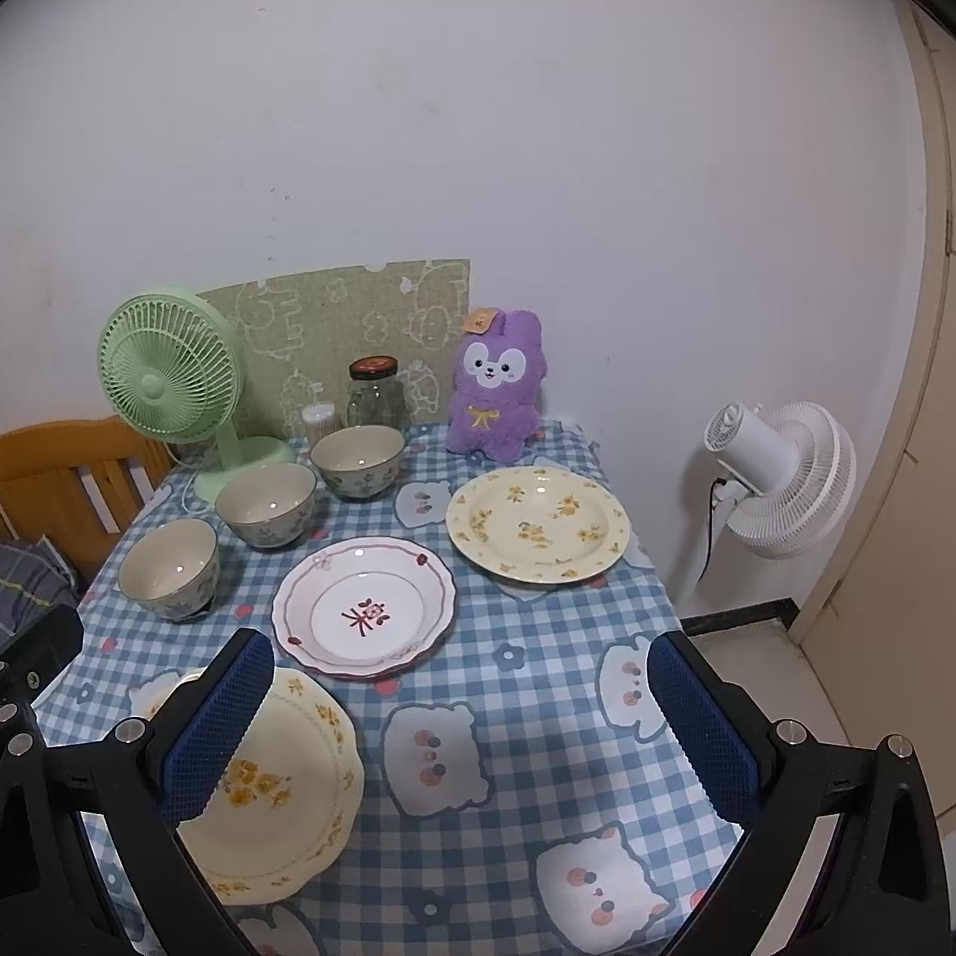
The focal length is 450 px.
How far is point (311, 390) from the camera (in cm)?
71.3
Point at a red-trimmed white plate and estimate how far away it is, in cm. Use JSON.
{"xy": [362, 605], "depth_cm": 44.2}
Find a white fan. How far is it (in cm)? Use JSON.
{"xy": [791, 459], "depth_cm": 60.0}
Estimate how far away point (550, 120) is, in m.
0.469
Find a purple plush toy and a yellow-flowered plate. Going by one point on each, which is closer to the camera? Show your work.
Purple plush toy: at (501, 366), depth ≈ 61.6 cm
Yellow-flowered plate: at (534, 526), depth ≈ 53.5 cm
Compare the depths: 53.5 < 61.6
Answer: yellow-flowered plate
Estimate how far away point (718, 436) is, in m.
0.644
